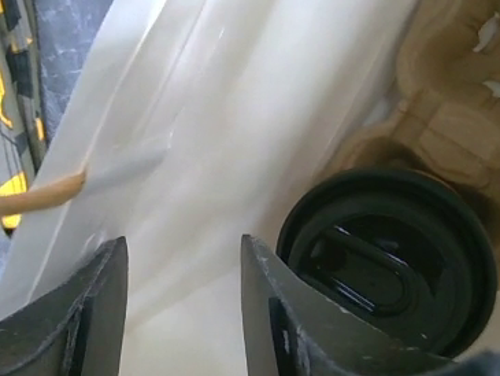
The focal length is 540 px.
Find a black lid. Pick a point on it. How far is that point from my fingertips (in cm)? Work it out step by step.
Where the fingertips would meet: at (182, 250), depth ≈ 14.9 cm
Black lid: at (386, 242), depth ≈ 21.2 cm
Forward = object depth − fingertip depth = 21.2 − 14.9 = 6.3 cm
Right of the fingertips ≈ 8.0 cm
Down from the fingertips ≈ 0.5 cm
Straight-line distance = √(forward² + right² + down²) = √(6.3² + 8.0² + 0.5²) = 10.2 cm
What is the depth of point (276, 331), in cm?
9.1
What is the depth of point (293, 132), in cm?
24.4
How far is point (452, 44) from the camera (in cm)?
24.1
